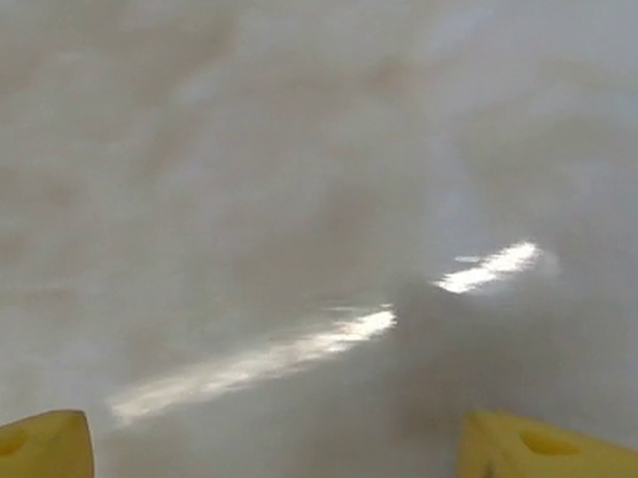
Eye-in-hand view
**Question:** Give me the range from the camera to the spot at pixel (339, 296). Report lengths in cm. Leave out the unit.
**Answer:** 17.7

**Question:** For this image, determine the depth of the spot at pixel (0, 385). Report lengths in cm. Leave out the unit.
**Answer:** 21.6

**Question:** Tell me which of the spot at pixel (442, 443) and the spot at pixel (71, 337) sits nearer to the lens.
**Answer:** spot at pixel (442, 443)

